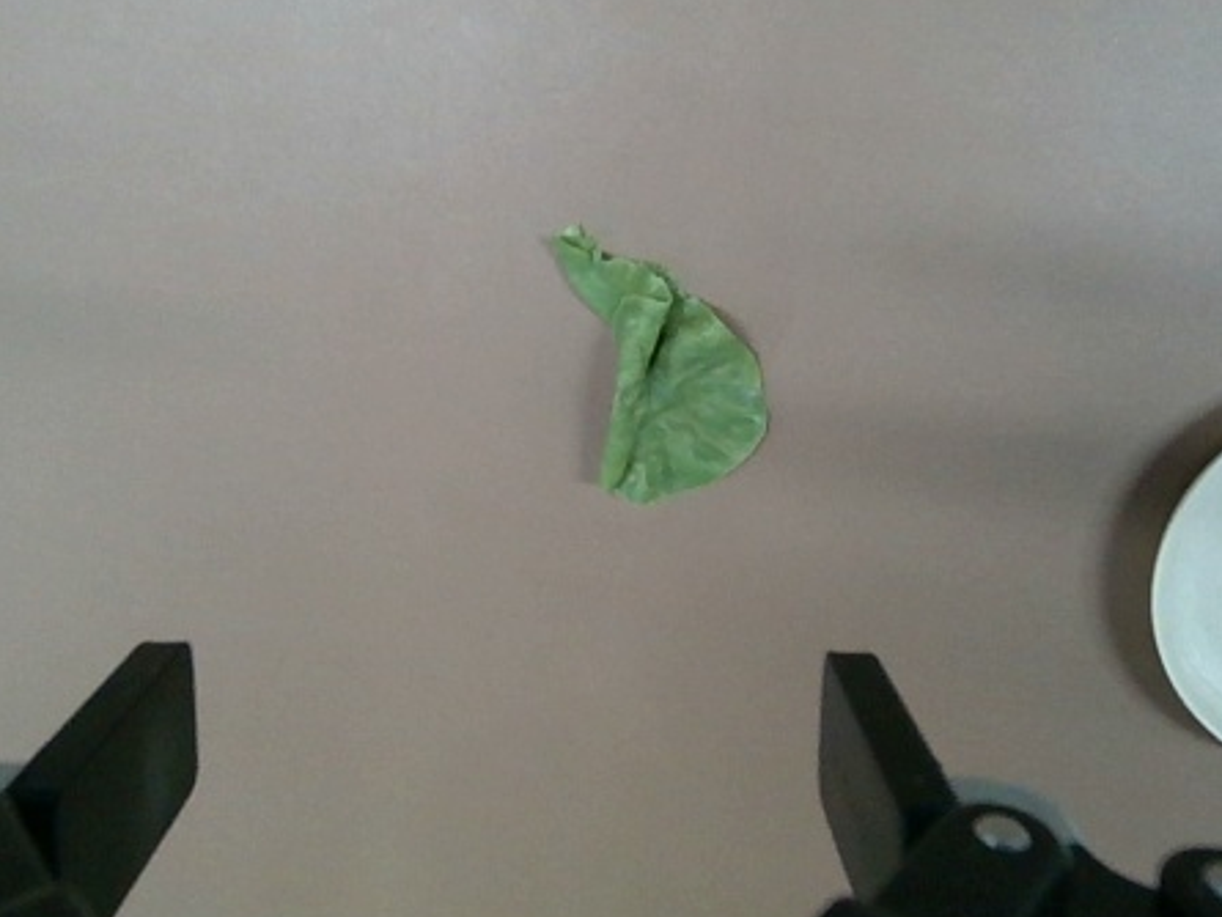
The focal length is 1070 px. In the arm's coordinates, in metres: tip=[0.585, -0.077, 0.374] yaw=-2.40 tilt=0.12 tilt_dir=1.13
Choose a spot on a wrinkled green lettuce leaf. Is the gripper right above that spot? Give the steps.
Wrinkled green lettuce leaf: pixel (687, 402)
Where the gripper would land: (638, 330)
Gap right in the image ≈ 0.024 m
Gap up in the image ≈ -0.038 m
Image right, in the arm's axes = (cos(yaw), sin(yaw)) = (cos(-2.40), sin(-2.40)) = (-0.737, -0.675)
Image up, in the arm's axes = (-sin(yaw), cos(yaw)) = (0.675, -0.737)
Move = gap right × image right + gap up × image up = 0.024 × (-0.737, -0.675) + (-0.038) × (0.675, -0.737) = (-0.043, 0.012) m
New position = tip + move = (0.585, -0.077) + (-0.043, 0.012) = (0.542, -0.065) m
Distance to move = √((-0.043)² + 0.012²) = 0.045 m
Lined up (within 0.02 m)? 0.045 ≥ 0.02, so no
